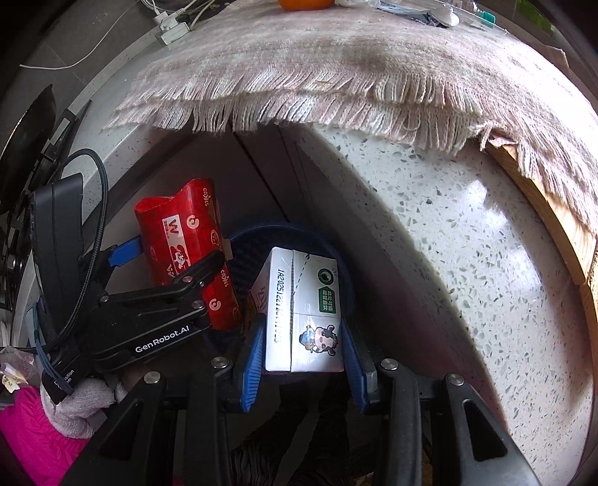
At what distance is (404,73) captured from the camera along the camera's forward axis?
8.0 centimetres

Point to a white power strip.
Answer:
(172, 29)

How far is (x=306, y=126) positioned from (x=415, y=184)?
56 mm

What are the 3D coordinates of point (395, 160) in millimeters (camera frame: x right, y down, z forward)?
(39, -41, 84)

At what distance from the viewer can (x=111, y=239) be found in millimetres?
221

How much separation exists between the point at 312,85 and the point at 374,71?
1.39 inches

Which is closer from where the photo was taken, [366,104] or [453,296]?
[453,296]

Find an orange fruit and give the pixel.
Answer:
(305,3)

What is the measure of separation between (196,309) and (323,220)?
0.281m

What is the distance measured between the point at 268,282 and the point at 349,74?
0.122 metres

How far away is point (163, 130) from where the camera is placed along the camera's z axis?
150 mm

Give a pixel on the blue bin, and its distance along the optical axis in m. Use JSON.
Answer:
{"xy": [258, 243], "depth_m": 0.375}

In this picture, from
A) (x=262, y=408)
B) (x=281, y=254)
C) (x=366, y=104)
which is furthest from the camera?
(x=262, y=408)

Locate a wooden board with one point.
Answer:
[541,194]

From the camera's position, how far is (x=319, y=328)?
107 mm

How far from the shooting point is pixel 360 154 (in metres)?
0.088

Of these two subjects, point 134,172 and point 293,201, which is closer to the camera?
point 134,172

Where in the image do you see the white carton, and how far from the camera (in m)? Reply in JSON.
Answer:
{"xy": [302, 314], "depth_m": 0.108}

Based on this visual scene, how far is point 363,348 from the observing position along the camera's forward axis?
0.288 feet

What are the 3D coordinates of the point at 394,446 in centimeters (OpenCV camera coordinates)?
(2.3, 4.7, 4.0)

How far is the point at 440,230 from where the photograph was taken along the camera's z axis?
2.95 inches

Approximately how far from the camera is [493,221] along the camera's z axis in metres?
0.071
